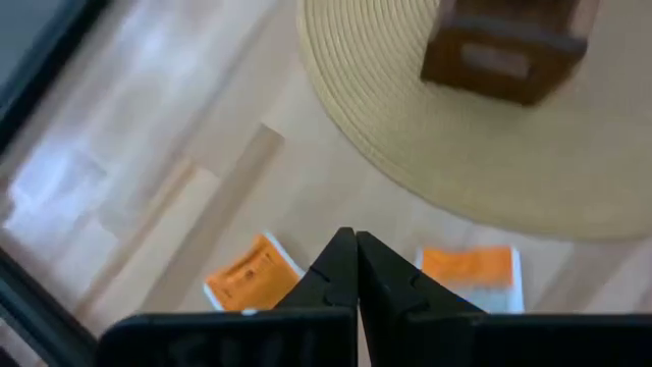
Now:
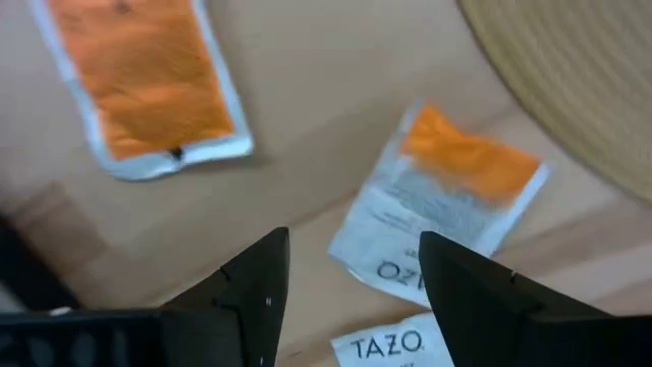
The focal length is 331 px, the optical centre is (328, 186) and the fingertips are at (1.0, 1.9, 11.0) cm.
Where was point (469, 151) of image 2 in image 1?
[461, 263]
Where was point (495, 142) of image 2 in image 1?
[476, 249]
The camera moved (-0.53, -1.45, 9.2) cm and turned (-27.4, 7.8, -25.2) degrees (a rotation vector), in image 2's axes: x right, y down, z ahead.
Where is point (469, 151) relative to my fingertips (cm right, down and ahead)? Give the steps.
Same point in image 1: (461, 263)
Lens distortion: small
Without the rotation = (461, 263) rotated by (27.4, -7.8, 25.2) degrees = (400, 144)
Shift in x = 400 - 469 = -69 px
Pixels from centre = 400 - 328 = 72 px
Depth = (focal length * move right - pixels from centre * move ahead) / shift = (331 * (-0.53) - 72 * 9.2) / (-69) = (-175.43 - 662.4) / (-69) = -837.83 / (-69) = 12.1 cm
Right of the camera = (x - centre x) * depth / focal length = (469 - 328) * 12.1 / 331 = 5.2 cm
Down from the camera = (y - centre y) * depth / focal length = (151 - 186) * 12.1 / 331 = -1.3 cm
Offset = (right, down, depth) - fingertips = (5.2, -1.3, 12.1) - (1.0, 1.9, 11.0) = (4.2, -3.2, 1.1) cm
Between the fingers? no
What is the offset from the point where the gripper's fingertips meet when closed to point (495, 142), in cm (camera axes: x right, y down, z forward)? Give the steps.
Same point in image 1: (476, 249)
Lens distortion: small
Without the rotation = (476, 249) rotated by (27.4, -7.8, 25.2) degrees = (419, 138)
Shift in x = 419 - 495 = -76 px
Pixels from centre = 419 - 328 = 91 px
Depth = (focal length * move right - pixels from centre * move ahead) / shift = (331 * (-0.53) - 91 * 9.2) / (-76) = (-175.43 - 837.2) / (-76) = -1012.63 / (-76) = 13.3 cm
Right of the camera = (x - centre x) * depth / focal length = (495 - 328) * 13.3 / 331 = 6.7 cm
Down from the camera = (y - centre y) * depth / focal length = (142 - 186) * 13.3 / 331 = -1.8 cm
Offset = (right, down, depth) - fingertips = (6.7, -1.8, 13.3) - (1.0, 1.9, 11.0) = (5.7, -3.7, 2.3) cm
Between the fingers? no
